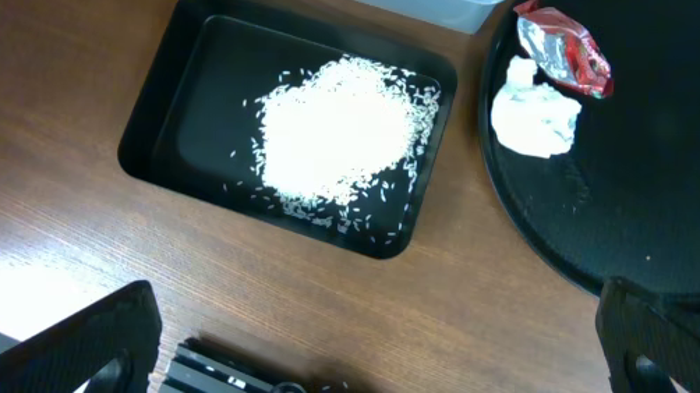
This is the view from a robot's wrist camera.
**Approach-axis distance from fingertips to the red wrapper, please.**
330 mm

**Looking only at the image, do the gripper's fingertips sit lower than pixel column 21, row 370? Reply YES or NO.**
NO

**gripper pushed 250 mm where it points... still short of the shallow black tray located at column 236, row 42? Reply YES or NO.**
YES

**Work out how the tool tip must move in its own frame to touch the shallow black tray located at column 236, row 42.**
left 145 mm, down 36 mm, forward 376 mm

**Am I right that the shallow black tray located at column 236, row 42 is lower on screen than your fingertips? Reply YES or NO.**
NO

